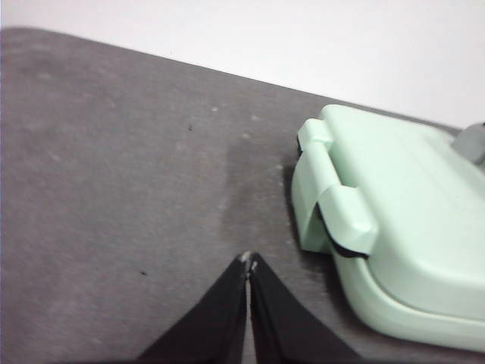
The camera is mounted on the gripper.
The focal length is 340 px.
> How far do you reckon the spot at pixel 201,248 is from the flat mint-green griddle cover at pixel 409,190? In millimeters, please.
168 millimeters
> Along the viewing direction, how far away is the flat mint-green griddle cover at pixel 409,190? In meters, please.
0.261 meters
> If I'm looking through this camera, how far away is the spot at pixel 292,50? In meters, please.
0.667 meters
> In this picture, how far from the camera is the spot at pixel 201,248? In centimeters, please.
27.9 centimeters
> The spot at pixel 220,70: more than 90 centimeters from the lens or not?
no
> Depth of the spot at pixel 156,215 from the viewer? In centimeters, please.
29.6 centimeters
